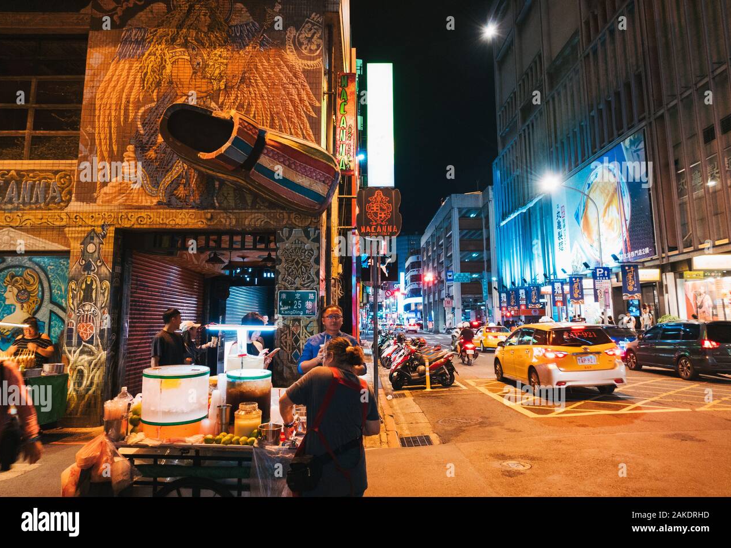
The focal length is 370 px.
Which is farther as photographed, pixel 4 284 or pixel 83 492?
pixel 4 284

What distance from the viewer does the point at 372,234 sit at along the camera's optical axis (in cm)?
884

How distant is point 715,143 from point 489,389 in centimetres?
2118

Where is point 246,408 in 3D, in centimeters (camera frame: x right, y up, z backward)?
(-119, -134, -372)

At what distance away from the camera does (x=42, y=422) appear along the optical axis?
671 cm

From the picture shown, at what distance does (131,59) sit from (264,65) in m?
2.96

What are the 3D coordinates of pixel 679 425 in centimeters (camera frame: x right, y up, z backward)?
(549, -265, -652)

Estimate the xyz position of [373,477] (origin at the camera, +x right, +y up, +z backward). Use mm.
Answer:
(106, -2699, -4941)

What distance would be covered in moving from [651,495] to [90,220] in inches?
407

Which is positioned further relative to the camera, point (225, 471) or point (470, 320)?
point (470, 320)

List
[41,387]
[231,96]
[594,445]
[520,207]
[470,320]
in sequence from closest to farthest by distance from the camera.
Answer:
[594,445] → [41,387] → [231,96] → [520,207] → [470,320]

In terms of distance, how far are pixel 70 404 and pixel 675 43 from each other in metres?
34.2

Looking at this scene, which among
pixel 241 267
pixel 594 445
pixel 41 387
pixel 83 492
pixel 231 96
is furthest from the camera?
pixel 241 267

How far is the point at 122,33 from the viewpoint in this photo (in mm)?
8347

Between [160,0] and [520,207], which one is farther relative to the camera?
[520,207]

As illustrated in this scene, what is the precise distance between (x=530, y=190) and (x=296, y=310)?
152 feet

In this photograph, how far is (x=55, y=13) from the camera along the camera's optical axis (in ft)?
28.3

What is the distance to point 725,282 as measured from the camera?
66.3ft

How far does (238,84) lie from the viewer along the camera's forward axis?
830 centimetres

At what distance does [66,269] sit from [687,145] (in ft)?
100

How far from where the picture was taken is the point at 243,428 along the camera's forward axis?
361cm

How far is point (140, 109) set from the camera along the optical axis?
8.18 metres

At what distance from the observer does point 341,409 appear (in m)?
2.89
